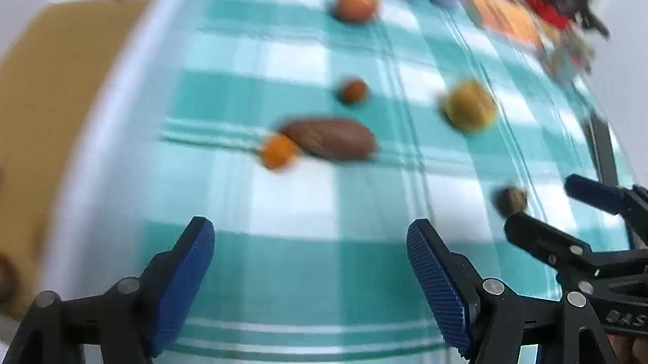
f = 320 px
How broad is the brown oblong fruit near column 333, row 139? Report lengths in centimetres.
3.6

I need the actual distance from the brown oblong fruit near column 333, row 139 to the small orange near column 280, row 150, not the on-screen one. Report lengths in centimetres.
4.7

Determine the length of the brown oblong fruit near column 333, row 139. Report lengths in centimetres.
7.6

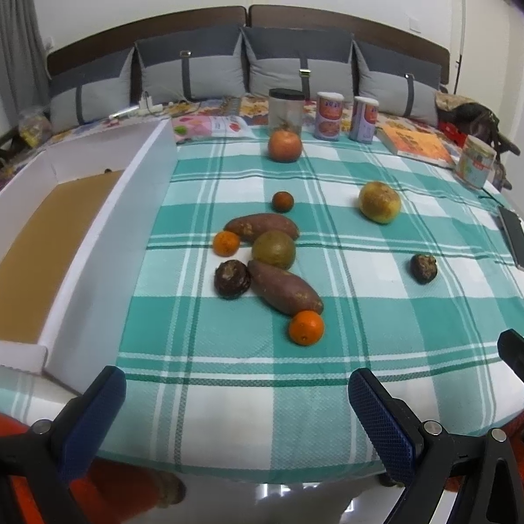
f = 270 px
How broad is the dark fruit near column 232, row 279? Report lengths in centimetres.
3.8

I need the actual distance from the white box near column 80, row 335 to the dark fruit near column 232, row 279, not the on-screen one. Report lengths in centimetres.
15.7

